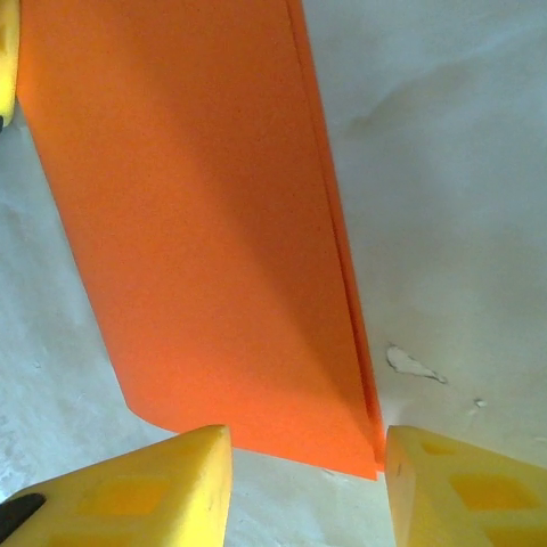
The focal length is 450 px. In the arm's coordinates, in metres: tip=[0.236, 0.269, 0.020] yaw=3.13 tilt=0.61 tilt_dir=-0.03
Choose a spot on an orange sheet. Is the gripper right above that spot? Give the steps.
Orange sheet: at (173, 111)
Spot straight below the gripper: (338, 416)
Offset right in the picture ≈ -0.043 m
Offset up in the picture ≈ 0.064 m
Picture right, in the arm's axes = (cos(yaw), sin(yaw)) = (cos(3.13), sin(3.13)) = (-1.000, 0.012)
Picture up, in the arm's axes = (-sin(yaw), cos(yaw)) = (-0.012, -1.000)
Move = offset right · picture right + offset up · picture up = -0.043 · (-1.000, 0.012) + 0.064 · (-0.012, -1.000) = (0.042, -0.065) m
Target = tip + move = (0.236, 0.269) + (0.042, -0.065) = (0.278, 0.204) m
Distance to move = √(0.042² + (-0.065)²) = 0.077 m
Lined up (within 0.02 m)? 0.077 ≥ 0.02, so no
